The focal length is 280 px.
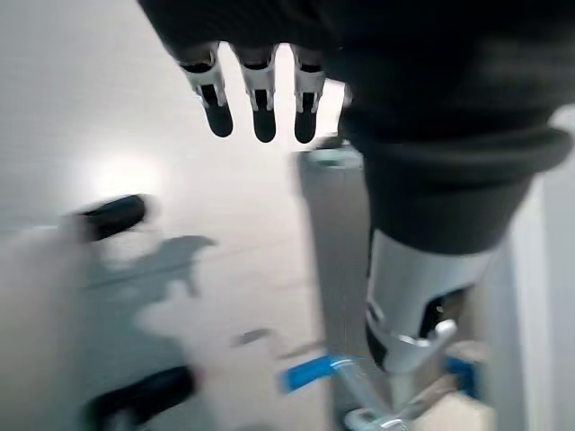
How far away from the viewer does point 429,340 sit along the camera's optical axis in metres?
0.11

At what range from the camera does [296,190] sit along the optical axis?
2.341ft

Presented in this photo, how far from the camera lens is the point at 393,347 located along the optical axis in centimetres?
11.8

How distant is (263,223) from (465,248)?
1.992 feet

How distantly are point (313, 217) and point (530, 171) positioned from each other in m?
0.67

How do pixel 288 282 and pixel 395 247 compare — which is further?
pixel 288 282

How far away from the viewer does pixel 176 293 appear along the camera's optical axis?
59.5 cm

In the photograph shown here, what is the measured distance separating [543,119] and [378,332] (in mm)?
91

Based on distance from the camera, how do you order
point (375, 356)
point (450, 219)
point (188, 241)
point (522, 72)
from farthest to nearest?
point (188, 241) > point (375, 356) > point (450, 219) > point (522, 72)

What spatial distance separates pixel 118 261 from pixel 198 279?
0.511ft

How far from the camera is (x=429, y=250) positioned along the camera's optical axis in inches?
3.26

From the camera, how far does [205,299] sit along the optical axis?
0.62m

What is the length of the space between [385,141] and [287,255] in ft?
2.08

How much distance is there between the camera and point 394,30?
0.05m

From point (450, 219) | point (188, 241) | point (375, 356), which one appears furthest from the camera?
point (188, 241)

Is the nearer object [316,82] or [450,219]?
[450,219]

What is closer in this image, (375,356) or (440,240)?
(440,240)

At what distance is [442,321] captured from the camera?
0.10 metres

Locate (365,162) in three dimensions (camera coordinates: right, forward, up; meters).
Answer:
(0.020, 0.077, 0.019)

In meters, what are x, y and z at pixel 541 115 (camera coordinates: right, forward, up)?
(0.048, 0.054, 0.022)

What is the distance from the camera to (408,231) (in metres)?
0.08

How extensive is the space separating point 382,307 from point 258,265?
571mm

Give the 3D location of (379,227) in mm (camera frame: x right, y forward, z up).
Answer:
(28, 90, 1)
